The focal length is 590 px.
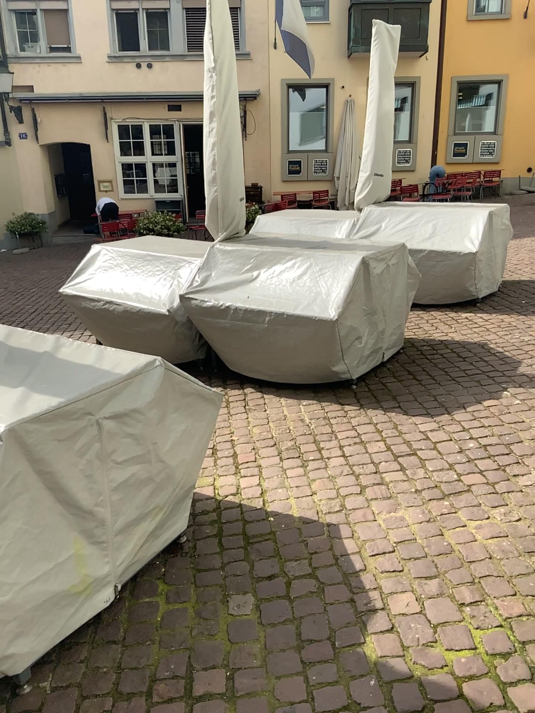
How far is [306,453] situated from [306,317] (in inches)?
34.7

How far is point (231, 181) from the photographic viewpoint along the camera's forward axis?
438cm

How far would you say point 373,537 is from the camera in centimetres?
235

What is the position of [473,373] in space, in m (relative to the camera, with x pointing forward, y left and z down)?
(3.91, -1.37, 0.16)

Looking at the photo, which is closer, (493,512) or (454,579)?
(454,579)

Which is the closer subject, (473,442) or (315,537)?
(315,537)

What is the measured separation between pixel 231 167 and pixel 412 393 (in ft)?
6.85

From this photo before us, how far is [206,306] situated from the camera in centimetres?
401

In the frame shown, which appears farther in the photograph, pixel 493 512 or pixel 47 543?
pixel 493 512

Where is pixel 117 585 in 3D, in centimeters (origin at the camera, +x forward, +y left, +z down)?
(216, 54, 86)

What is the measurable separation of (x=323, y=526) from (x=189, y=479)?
23.2 inches

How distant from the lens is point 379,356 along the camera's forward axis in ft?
13.5

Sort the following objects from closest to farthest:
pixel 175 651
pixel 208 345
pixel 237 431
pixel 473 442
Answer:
1. pixel 175 651
2. pixel 473 442
3. pixel 237 431
4. pixel 208 345

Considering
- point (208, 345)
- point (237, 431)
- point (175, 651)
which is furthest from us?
point (208, 345)

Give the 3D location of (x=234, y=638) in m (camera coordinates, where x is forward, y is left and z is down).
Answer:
(1.94, 0.11, 0.94)

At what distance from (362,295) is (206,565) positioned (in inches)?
83.6

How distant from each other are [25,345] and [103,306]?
2.47 meters

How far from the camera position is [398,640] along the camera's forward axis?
6.06 ft

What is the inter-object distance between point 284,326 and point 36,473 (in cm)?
217

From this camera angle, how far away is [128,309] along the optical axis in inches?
180

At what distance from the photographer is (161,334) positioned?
432 centimetres

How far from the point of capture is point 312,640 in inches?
74.3

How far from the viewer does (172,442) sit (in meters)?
2.25
